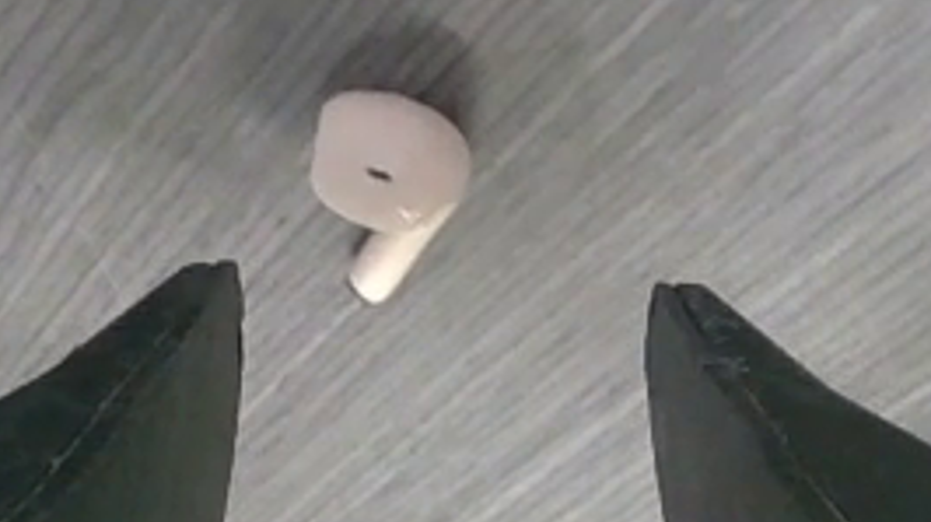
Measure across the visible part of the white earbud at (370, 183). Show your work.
True span ≈ 1.6 cm
Edges: (317, 145), (437, 231)
Apparent span = √((437 - 317)² + (231 - 145)²) = 148 px
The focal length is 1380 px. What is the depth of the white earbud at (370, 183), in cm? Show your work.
Distance = focal length × true span / apparent span = 1380 × 1.6 / 148 = 14.9 cm
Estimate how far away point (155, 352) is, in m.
0.116
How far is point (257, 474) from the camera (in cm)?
20.1
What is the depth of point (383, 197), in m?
0.149
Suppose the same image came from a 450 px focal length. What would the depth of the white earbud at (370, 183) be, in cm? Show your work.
Distance = focal length × true span / apparent span = 450 × 1.6 / 148 = 4.9 cm
